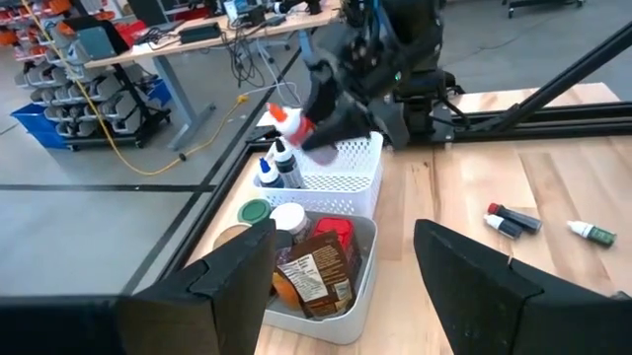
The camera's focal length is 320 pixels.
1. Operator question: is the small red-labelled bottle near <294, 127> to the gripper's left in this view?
yes
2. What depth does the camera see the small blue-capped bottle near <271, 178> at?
roughly 50.3 centimetres
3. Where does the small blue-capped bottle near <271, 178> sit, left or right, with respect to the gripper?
left
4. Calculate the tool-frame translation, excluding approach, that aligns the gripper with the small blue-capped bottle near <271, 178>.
left by 8.6 centimetres / down by 11.4 centimetres
